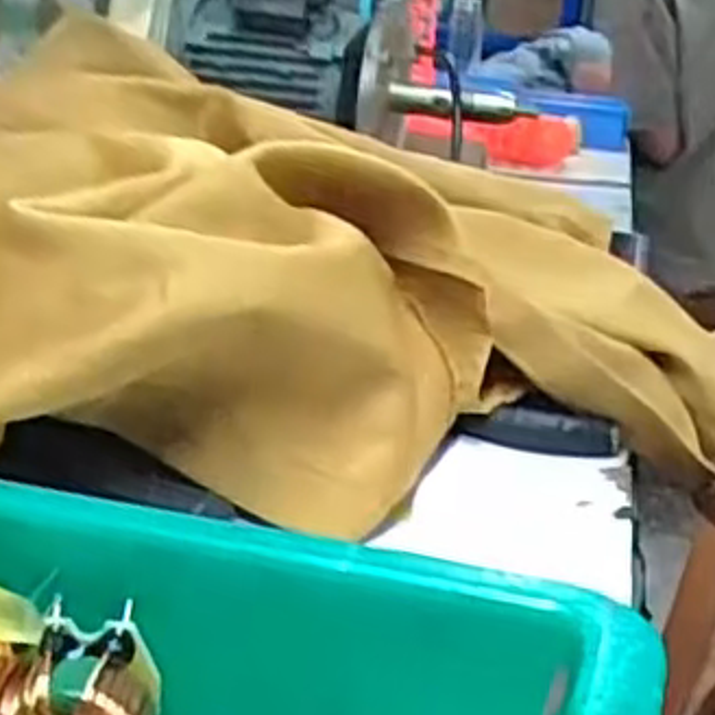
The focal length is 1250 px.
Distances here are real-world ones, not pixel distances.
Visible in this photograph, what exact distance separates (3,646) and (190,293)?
0.190 meters

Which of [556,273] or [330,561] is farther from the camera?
[556,273]

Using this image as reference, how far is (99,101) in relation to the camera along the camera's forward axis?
58.7cm

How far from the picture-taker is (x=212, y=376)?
0.430 metres

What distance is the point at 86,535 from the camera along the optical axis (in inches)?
9.71

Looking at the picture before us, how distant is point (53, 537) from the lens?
248 mm

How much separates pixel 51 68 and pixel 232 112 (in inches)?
3.46

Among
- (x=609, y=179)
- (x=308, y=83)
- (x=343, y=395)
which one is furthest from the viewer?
(x=609, y=179)

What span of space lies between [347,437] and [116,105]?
23.2cm

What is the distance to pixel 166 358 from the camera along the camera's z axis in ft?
1.318

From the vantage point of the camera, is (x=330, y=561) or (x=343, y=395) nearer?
(x=330, y=561)

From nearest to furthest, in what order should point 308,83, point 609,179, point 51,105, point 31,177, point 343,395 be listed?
point 343,395
point 31,177
point 51,105
point 308,83
point 609,179

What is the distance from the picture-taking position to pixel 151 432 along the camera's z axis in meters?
0.441

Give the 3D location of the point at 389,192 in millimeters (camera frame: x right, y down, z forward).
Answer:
(13, -69, 522)

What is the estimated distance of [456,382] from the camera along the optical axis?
523 mm

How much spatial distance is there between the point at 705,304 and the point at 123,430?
204.2 centimetres

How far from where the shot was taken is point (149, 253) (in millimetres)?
407

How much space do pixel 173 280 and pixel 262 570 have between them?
0.589ft

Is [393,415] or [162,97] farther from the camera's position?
[162,97]

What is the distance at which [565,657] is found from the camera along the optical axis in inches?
8.78

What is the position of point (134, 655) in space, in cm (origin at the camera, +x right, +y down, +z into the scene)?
(-4.0, 5.4, 23.2)

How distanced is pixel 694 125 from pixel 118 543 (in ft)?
6.969

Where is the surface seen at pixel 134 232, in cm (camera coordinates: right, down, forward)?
(-7.3, -4.1, 41.2)
